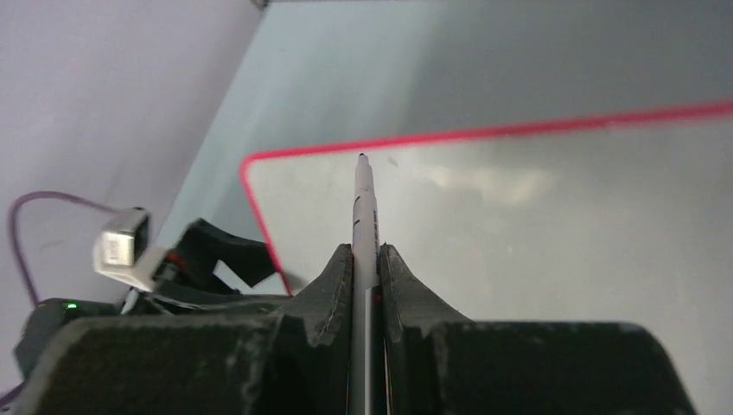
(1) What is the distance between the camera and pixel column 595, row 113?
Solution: 17.3 inches
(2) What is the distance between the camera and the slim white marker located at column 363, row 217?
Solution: 5.5 inches
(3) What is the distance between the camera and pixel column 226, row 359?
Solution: 1.2 inches
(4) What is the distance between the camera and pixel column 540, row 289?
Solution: 11.0 inches
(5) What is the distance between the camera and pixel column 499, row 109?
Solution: 19.3 inches
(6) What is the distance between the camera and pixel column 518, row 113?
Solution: 18.8 inches
